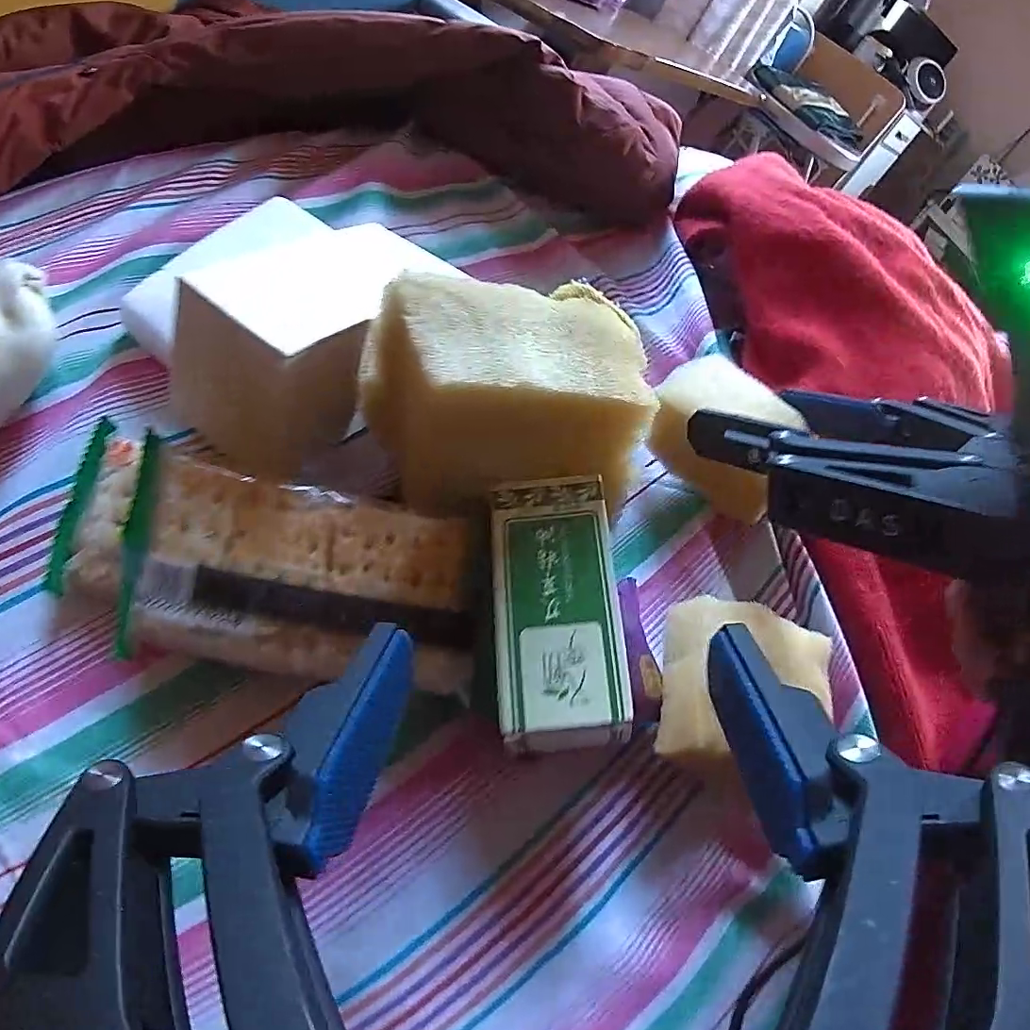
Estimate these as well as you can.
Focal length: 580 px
Prompt: In a per-half count of items, which half's total, right or left, does the cracker pack near column 273, row 564 not add to?
Response: right

Prompt: In a vertically flipped version of this photo, is the white box near column 282, row 347 on the right or left?
Response: left

Prompt: If a laser pointer's dot moved from the cracker pack near column 273, row 564 to the big yellow sponge near column 499, row 385 on a screen displaying this picture, would it travel left or right?
Response: right

